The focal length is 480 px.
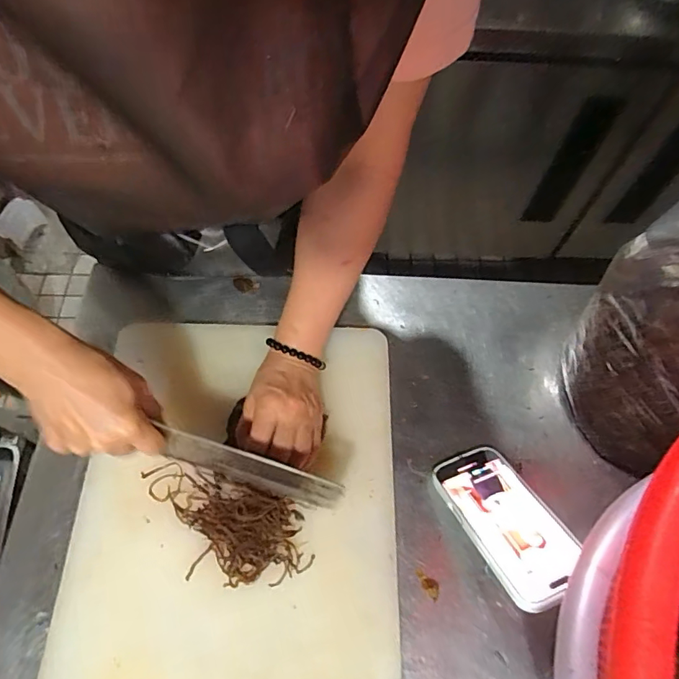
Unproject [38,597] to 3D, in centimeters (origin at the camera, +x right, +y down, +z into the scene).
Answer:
(-27.5, 23.6, 43.7)

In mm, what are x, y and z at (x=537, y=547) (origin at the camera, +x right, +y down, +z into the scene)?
(166, 174, 401)

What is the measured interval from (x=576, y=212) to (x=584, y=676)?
1274mm

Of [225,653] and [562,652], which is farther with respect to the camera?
[225,653]

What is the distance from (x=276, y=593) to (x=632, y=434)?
37.0 cm

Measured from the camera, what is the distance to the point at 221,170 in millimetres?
271

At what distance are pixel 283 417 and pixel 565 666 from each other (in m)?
0.270

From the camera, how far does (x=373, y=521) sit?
1.475 ft

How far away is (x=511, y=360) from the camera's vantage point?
1.878 feet

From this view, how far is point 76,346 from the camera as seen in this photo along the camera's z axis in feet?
1.138

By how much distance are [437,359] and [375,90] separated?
338 mm

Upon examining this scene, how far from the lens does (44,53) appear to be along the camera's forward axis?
21.3 cm

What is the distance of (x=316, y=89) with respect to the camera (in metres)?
0.266

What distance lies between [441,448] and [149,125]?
402 millimetres

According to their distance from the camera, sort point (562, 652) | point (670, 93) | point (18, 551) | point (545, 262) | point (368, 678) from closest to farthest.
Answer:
point (562, 652) → point (368, 678) → point (18, 551) → point (670, 93) → point (545, 262)

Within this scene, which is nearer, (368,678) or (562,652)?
(562,652)

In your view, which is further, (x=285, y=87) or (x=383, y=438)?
(x=383, y=438)

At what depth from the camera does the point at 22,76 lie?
0.221 metres

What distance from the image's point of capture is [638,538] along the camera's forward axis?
226mm

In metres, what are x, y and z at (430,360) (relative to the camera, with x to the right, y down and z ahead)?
(0.106, 0.025, 0.557)

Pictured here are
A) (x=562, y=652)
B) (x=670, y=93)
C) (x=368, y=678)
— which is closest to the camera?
(x=562, y=652)

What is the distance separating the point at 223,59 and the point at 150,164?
0.076m

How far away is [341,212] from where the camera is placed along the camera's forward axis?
0.388 meters
